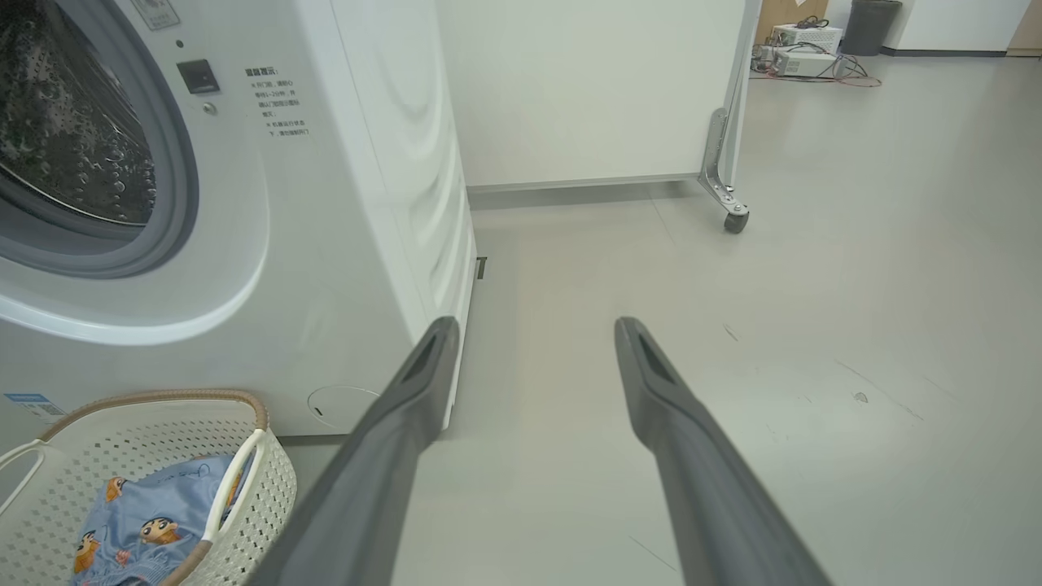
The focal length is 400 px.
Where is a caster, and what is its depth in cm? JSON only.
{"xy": [736, 222], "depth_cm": 88.5}
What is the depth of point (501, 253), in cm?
89.7
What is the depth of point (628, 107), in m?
0.880
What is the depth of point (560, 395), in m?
0.594
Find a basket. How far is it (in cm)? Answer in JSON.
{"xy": [132, 434], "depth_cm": 47.7}
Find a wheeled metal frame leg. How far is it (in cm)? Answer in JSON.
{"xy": [711, 180], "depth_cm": 97.1}
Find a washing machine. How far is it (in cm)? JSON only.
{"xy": [237, 233], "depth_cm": 34.6}
